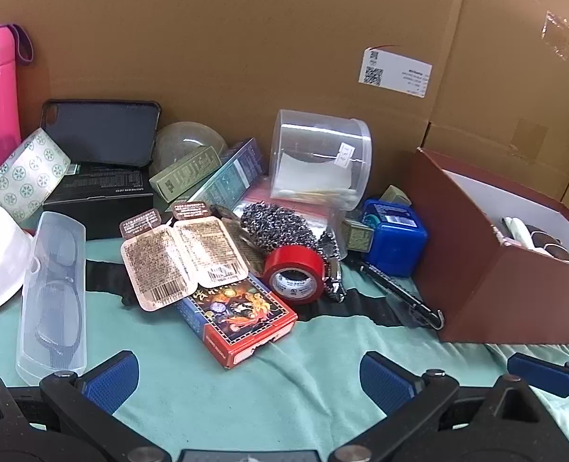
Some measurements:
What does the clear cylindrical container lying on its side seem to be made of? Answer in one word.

Plastic

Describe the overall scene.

A cluttered group of small household items sits on a pale green cloth, with brown cardboard behind it. Among them are a roll of tape, a small illustrated box, clear plastic containers and a dark phone case, with an open reddish-brown box on the right. Dark gripper parts with blue pads reach in from the bottom edge.

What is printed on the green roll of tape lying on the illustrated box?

The tape roll there is red, not green.

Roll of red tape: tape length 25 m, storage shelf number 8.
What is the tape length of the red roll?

The red roll's tape length is 25 m.

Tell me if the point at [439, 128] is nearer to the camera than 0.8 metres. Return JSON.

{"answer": true}

